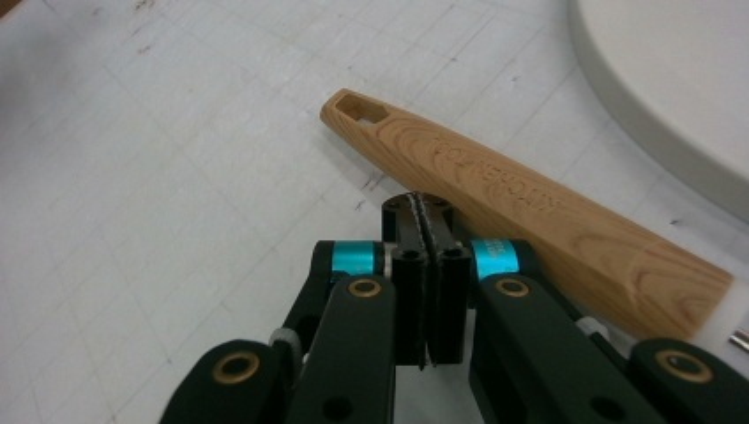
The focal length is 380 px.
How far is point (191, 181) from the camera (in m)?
0.157
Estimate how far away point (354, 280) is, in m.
0.073
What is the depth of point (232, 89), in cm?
17.6
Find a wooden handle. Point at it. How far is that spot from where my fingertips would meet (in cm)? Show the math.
Where the fingertips would meet: at (404, 240), depth ≈ 11.2 cm
Wooden handle: at (654, 288), depth ≈ 6.7 cm
Forward = object depth - fingertip depth = 6.7 - 11.2 = -4.5 cm
Right of the fingertips ≈ 4.1 cm
Down from the fingertips ≈ 0.5 cm
Total distance = √(forward² + right² + down²) = √((-4.5)² + 4.1² + 0.5²) = 6.1 cm
